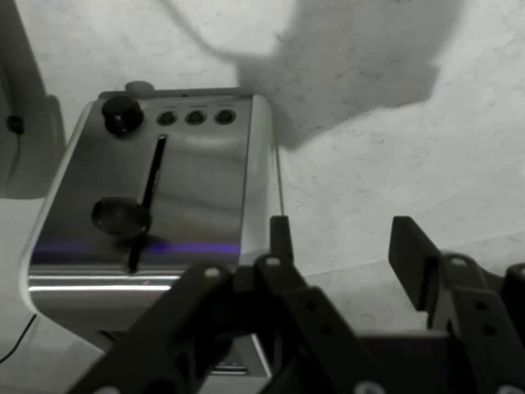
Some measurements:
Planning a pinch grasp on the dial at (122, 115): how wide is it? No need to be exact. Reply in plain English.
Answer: I'd put it at 3 centimetres.
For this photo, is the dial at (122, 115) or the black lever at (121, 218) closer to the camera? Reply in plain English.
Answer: The black lever is nearer the lens.
